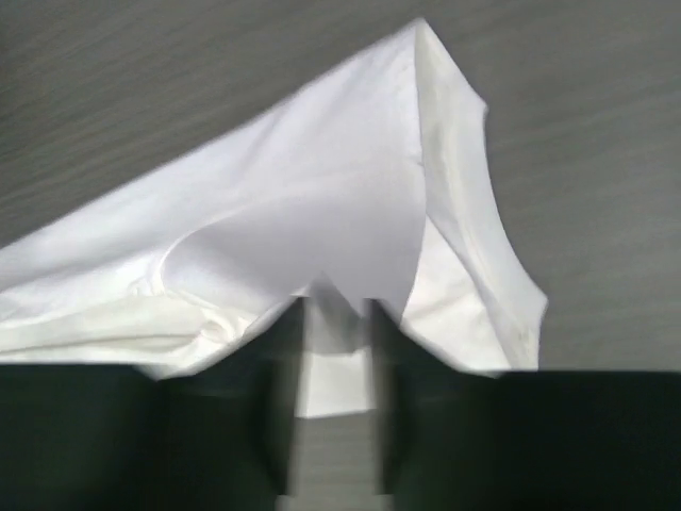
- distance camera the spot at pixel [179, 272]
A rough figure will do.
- 36 cm
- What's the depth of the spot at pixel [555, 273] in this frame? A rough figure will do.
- 30 cm
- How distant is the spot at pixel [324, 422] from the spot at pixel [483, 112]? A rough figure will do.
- 29 cm
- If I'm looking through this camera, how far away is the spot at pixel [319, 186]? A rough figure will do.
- 33 cm
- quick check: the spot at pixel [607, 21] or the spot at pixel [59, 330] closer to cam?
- the spot at pixel [607, 21]
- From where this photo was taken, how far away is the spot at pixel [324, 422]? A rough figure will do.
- 37 cm
